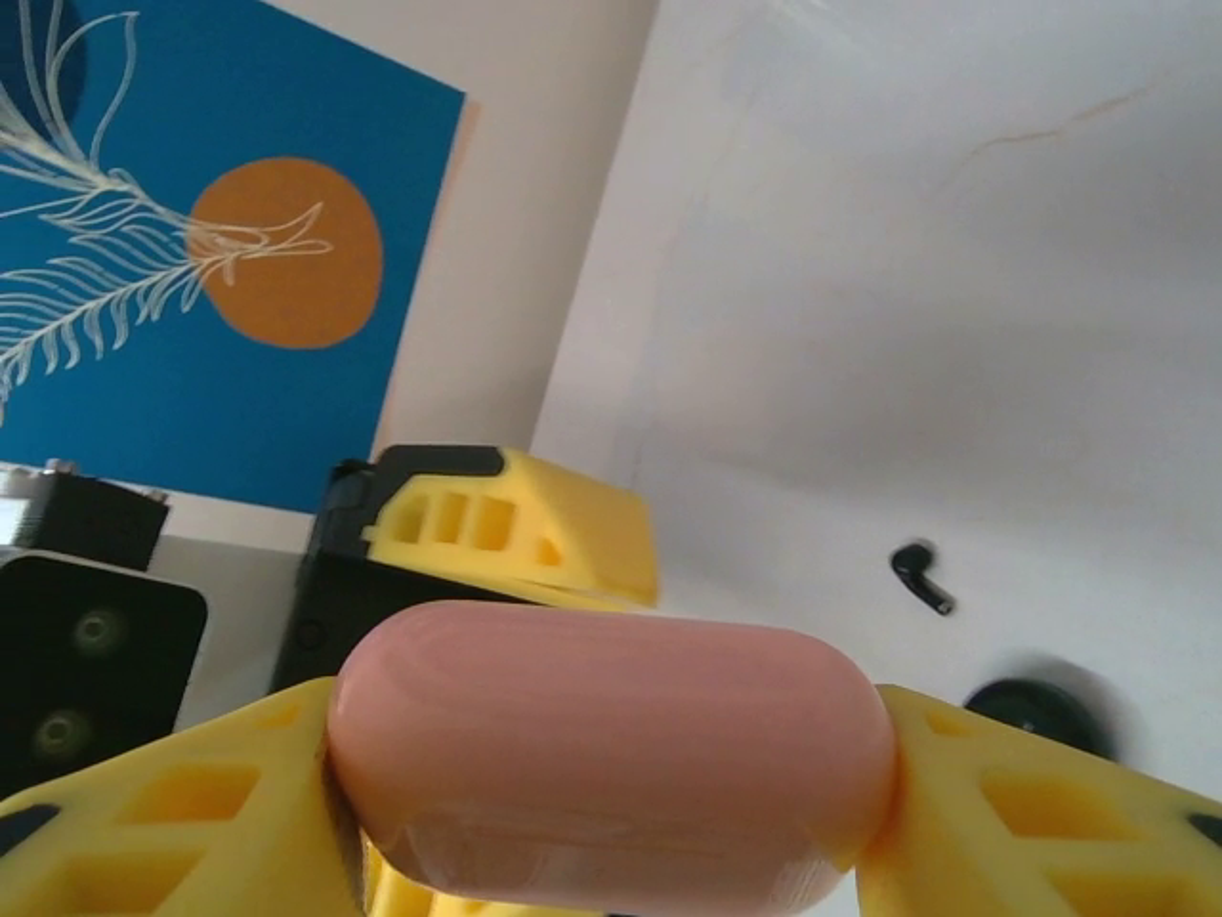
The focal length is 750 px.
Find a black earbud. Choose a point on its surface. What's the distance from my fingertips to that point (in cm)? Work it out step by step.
Where the fingertips would meet: at (618, 726), depth ≈ 9.4 cm
Black earbud: at (913, 558), depth ≈ 30.7 cm
Ahead = object depth − fingertip depth = 30.7 − 9.4 = 21.3 cm
Right of the fingertips ≈ 12.4 cm
Down from the fingertips ≈ 0.8 cm
Distance = √(ahead² + right² + down²) = √(21.3² + 12.4² + 0.8²) = 24.7 cm
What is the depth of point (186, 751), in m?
0.072
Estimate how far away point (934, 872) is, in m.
0.060
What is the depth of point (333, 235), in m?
0.654
